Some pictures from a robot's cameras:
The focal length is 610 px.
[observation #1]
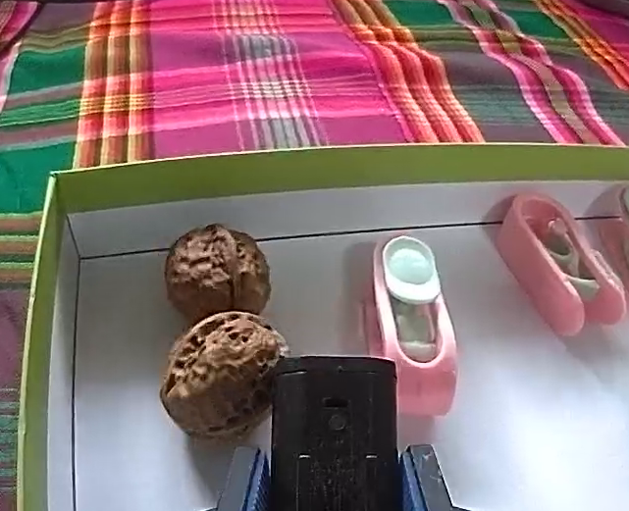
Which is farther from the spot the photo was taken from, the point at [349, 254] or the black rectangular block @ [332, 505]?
the point at [349, 254]
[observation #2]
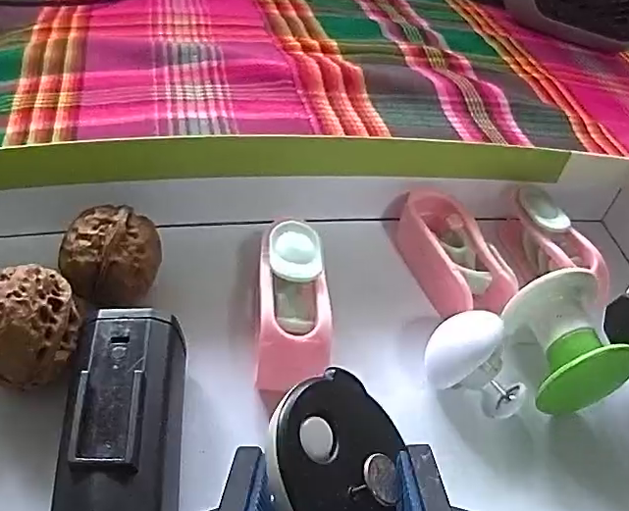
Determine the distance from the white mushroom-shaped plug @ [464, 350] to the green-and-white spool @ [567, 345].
3.3 centimetres
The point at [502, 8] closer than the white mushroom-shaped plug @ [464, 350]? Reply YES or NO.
NO
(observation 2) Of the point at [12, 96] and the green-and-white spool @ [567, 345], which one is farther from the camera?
the point at [12, 96]
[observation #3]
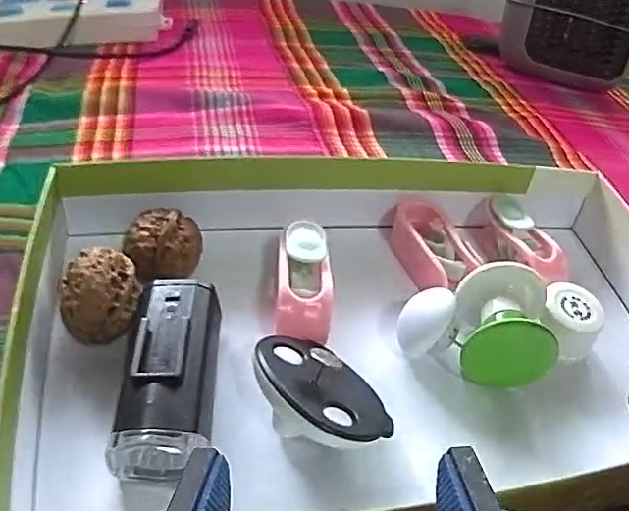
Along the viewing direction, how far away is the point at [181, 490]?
10.0 centimetres
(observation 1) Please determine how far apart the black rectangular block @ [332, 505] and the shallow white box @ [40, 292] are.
8.2 centimetres
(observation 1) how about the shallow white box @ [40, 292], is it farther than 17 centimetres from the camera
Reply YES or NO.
NO
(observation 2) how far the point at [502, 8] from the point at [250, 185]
33.2 centimetres
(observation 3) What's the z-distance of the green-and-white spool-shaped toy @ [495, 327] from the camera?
18.6 centimetres
